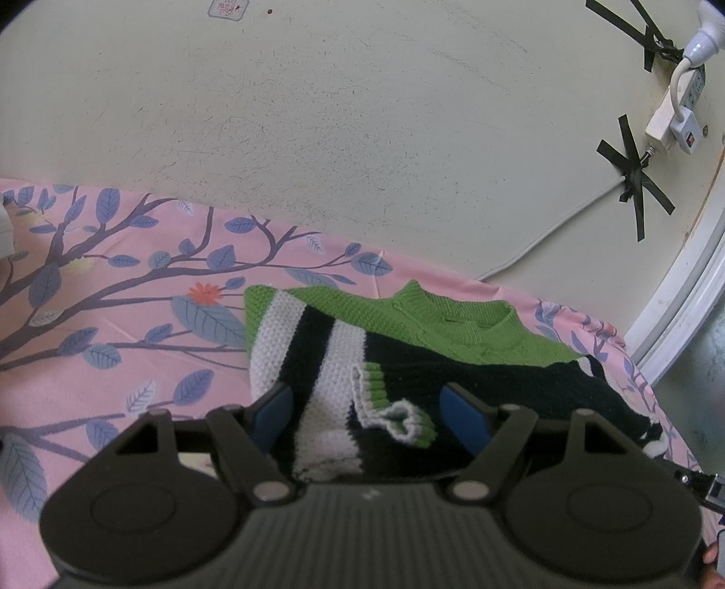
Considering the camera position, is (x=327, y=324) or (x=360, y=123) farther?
(x=360, y=123)

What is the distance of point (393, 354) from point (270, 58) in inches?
10.17

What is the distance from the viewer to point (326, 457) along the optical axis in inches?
4.77

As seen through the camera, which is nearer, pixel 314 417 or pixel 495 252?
pixel 314 417

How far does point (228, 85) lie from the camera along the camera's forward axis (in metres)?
0.224

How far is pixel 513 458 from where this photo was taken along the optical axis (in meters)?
0.068

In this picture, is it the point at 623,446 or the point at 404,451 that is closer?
the point at 623,446

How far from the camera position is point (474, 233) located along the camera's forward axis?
350mm

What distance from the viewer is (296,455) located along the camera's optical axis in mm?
122

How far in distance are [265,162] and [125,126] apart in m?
0.151

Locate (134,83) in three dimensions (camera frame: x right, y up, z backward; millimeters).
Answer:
(-216, 204, -195)

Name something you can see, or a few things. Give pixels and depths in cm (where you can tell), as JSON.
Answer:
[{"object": "green-trimmed cuff", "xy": [390, 408]}, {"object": "cream wall", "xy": [363, 136], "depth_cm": 27.4}, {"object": "small knitted sweater", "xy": [407, 349], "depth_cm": 21.4}, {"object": "pink sheet", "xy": [113, 326], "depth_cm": 15.4}, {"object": "power strip", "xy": [662, 124]}]

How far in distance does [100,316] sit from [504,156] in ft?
1.209

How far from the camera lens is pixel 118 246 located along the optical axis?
8.35 inches

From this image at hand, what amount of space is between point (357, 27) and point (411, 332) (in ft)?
0.863

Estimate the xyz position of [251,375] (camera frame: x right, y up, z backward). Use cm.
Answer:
(-6.3, -3.5, -16.4)

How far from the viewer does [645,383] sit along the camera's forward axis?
400 millimetres

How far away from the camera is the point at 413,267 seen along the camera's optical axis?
1.171ft
